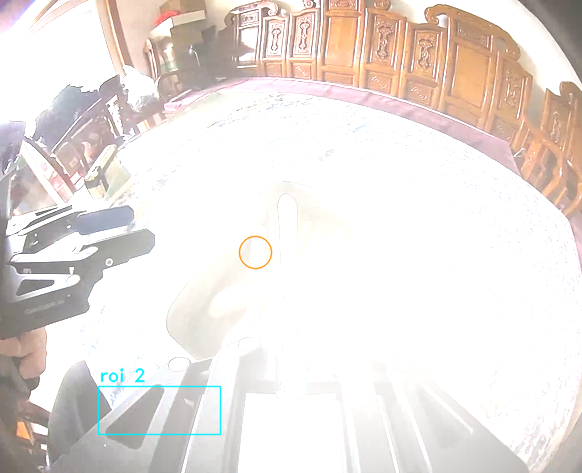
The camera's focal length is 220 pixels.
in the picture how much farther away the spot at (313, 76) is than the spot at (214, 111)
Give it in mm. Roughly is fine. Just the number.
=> 472
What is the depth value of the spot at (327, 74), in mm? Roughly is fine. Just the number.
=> 1002
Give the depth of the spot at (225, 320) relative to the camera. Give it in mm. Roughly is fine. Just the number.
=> 218
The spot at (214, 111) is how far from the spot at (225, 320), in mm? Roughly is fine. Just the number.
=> 639
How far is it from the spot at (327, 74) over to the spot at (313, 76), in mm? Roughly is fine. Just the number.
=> 96
